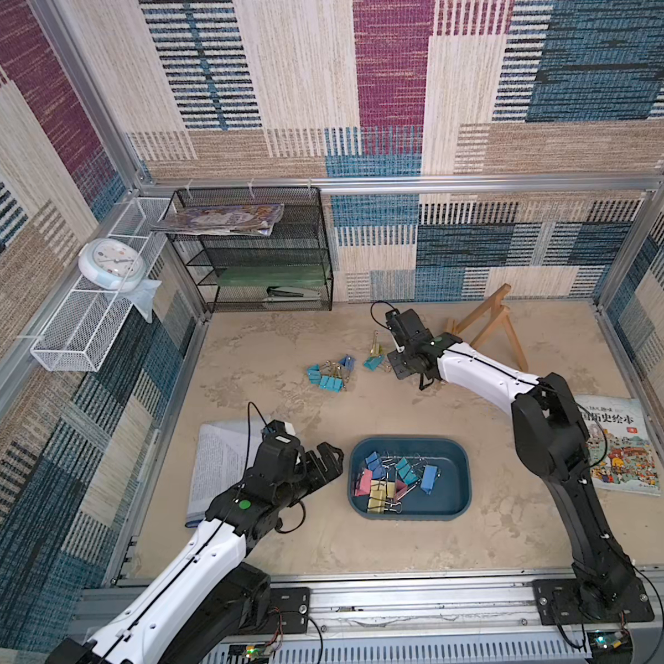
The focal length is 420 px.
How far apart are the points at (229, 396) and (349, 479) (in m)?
0.409
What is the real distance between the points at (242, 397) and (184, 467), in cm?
20.4
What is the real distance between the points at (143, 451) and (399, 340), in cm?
65.3
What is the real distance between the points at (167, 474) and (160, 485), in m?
0.025
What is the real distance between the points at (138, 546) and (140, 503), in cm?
12.5
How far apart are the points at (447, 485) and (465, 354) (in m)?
0.332
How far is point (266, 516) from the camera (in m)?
0.592
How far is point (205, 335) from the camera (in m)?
1.169
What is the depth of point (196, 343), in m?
1.205
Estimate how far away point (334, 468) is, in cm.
74.5
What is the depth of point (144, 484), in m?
0.956
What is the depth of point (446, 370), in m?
0.725
